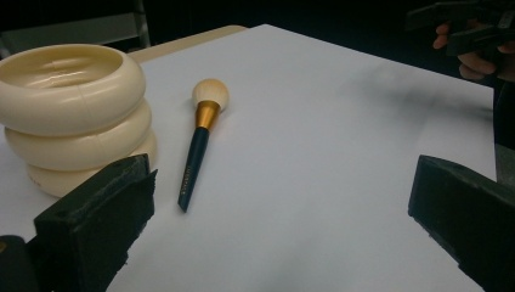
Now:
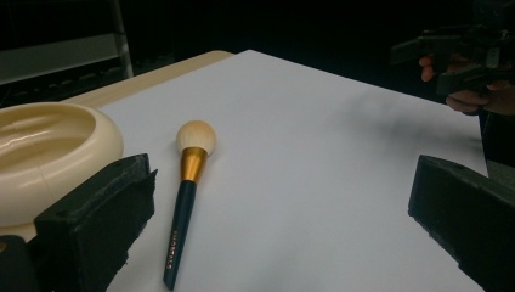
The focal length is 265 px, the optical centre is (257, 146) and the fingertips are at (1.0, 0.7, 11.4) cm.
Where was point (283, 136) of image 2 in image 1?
[294, 100]
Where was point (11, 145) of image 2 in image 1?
[51, 82]
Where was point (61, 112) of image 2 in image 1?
[93, 55]
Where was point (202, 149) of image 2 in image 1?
[215, 102]
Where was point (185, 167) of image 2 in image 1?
[199, 116]
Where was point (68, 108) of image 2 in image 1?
[100, 51]
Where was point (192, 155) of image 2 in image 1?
[206, 107]
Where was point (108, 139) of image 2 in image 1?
[133, 78]
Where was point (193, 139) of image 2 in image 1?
[208, 94]
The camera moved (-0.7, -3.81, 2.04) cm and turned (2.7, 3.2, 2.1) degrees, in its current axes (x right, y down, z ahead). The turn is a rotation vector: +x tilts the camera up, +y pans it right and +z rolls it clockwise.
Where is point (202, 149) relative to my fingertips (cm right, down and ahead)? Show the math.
Match in image 1: (215, 102)
Lens distortion: small
With the camera's turn undone = (215, 102) rotated by (-2.7, -3.2, -2.1) degrees = (199, 116)
Parallax in y = 116 − 149 = -33 px
Pixels from centre = 116 − 146 = -30 px
Depth = (focal length × move down − pixels from centre × move ahead) / parallax = (265 × (-3.81) − (-30) × 2.04) / (-33) = (-1009.65 − (-61.2)) / (-33) = -948.45 / (-33) = 28.7 cm
Right of the camera = (x − centre x) × depth / focal length = (202 − 257) × 28.7 / 265 = -6.0 cm
Down from the camera = (y − centre y) × depth / focal length = (149 − 146) × 28.7 / 265 = 0.3 cm
From the fingertips = (right, down, depth) − fingertips = (-6.0, 0.3, 28.7) − (1.0, 0.7, 11.4) = (-7.0, -0.4, 17.3) cm
Would the fingertips close on that exact spot? no
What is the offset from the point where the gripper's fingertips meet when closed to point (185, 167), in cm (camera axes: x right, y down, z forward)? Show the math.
Match in image 1: (199, 116)
Lens distortion: small
With the camera's turn undone = (199, 116) rotated by (-2.7, -3.2, -2.1) degrees = (183, 131)
Parallax in y = 131 − 167 = -36 px
Pixels from centre = 131 − 146 = -15 px
Depth = (focal length × move down − pixels from centre × move ahead) / parallax = (265 × (-3.81) − (-15) × 2.04) / (-36) = (-1009.65 − (-30.6)) / (-36) = -979.05 / (-36) = 27.2 cm
Right of the camera = (x − centre x) × depth / focal length = (185 − 257) × 27.2 / 265 = -7.4 cm
Down from the camera = (y − centre y) × depth / focal length = (167 − 146) × 27.2 / 265 = 2.2 cm
From the fingertips = (right, down, depth) − fingertips = (-7.4, 2.2, 27.2) − (1.0, 0.7, 11.4) = (-8.4, 1.5, 15.8) cm
Would the fingertips close on that exact spot? no
